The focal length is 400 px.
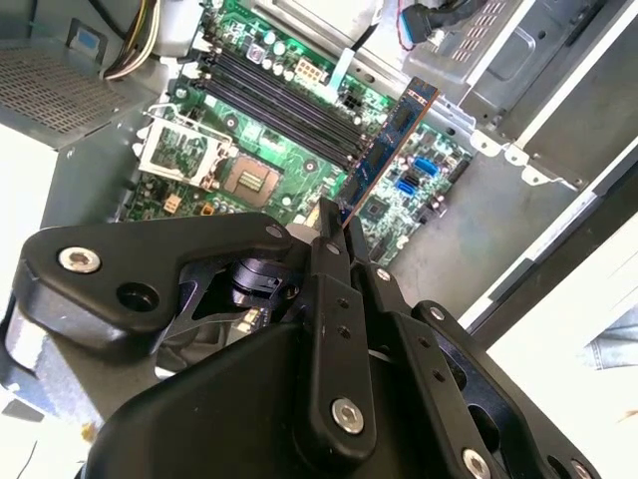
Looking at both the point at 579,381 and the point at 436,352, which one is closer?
the point at 436,352

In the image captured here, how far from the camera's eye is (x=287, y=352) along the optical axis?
0.258ft

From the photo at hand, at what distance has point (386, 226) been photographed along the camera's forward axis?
1.225ft

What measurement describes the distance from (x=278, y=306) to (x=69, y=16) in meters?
0.310

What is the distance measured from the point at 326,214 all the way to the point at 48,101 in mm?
185

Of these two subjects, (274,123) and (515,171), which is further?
(274,123)

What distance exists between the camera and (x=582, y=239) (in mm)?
204

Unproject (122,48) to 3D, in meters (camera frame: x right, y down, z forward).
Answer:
(-0.146, -0.142, 0.292)

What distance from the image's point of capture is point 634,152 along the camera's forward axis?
0.616ft

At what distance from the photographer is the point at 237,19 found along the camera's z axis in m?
0.287

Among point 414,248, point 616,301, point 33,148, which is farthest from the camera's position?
point 616,301

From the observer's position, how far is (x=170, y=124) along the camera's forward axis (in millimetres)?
299

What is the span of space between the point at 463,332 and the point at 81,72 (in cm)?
30.3

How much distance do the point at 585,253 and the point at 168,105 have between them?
0.289 meters

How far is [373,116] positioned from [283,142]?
0.077 metres

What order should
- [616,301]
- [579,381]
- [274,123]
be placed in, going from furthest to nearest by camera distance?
[579,381]
[616,301]
[274,123]

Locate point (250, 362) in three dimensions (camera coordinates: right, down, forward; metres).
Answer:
(-0.012, 0.023, 0.072)

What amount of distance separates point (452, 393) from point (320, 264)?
5.0 cm

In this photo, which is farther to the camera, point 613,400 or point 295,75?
point 613,400

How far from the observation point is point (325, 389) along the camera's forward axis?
6.6 cm

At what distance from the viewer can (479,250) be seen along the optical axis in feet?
0.942

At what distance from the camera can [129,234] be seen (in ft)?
0.269

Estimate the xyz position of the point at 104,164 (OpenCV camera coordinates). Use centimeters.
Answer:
(-14.5, -5.0, 26.6)
